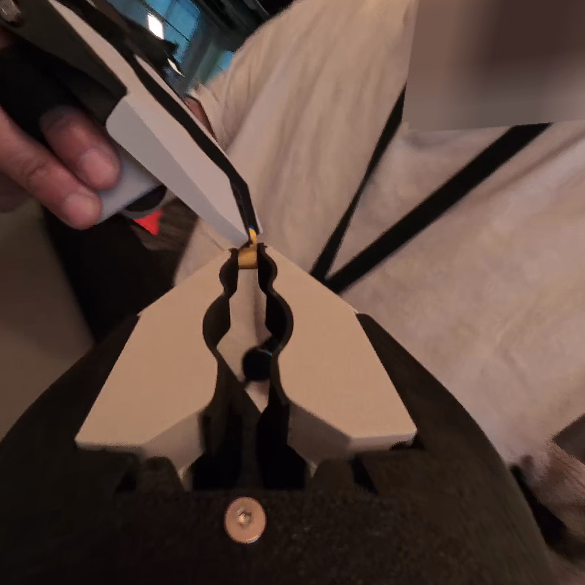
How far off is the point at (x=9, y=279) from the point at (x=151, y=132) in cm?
21.1
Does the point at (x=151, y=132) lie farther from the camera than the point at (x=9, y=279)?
Nope
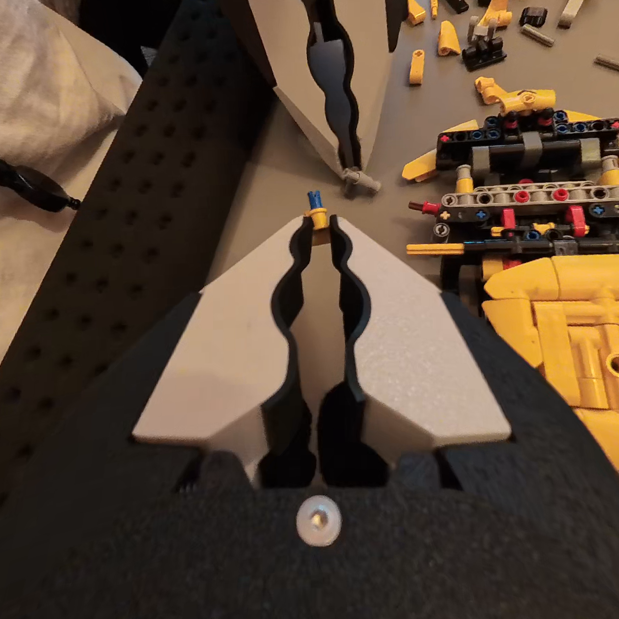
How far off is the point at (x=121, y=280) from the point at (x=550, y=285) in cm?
20.6
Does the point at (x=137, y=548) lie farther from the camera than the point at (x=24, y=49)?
Nope
